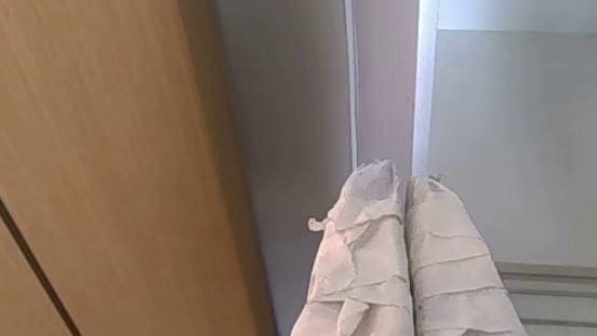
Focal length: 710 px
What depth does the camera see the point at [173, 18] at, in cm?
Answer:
54.9 cm
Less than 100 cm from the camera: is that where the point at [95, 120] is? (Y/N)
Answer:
Y
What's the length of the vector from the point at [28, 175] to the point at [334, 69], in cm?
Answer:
32.6 cm
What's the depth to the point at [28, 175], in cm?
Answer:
70.5 cm
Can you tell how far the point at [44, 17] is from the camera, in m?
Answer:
0.566 m
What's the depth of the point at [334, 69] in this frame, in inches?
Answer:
29.2 in
